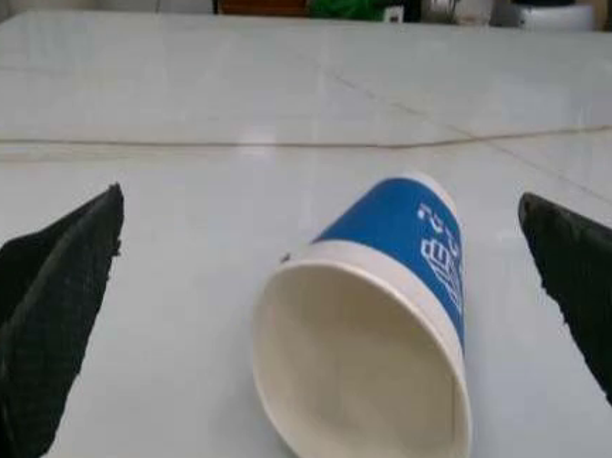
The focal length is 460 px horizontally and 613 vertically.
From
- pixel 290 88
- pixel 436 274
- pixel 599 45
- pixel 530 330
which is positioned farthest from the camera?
pixel 599 45

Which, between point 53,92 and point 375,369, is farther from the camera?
point 53,92

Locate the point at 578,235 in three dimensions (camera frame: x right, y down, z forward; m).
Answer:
(0.057, 0.001, 0.099)

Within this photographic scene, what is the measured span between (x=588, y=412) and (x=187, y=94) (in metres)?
0.395

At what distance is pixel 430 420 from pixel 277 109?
313 mm

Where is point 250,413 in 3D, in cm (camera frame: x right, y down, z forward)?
(-2.7, 6.6, 22.3)

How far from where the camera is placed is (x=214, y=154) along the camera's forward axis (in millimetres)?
387

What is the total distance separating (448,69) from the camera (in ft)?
1.760

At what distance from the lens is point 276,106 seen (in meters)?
0.455

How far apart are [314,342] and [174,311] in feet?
0.345

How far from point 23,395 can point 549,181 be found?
0.391 m

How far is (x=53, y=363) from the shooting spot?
0.082m

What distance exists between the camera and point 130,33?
0.608 metres

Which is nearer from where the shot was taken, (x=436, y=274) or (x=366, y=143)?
(x=436, y=274)

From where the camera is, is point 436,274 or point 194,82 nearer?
point 436,274

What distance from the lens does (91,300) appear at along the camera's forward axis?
9.7cm

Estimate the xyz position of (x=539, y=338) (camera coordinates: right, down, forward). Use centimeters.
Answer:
(12.8, 4.5, 26.4)

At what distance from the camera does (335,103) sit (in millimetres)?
463

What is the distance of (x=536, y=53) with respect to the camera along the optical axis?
0.584m

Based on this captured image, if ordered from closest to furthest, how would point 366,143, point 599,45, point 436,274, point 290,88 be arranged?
point 436,274
point 366,143
point 290,88
point 599,45

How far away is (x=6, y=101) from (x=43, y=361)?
474 millimetres

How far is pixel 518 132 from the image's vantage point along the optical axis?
432mm

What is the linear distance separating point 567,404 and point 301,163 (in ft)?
0.733
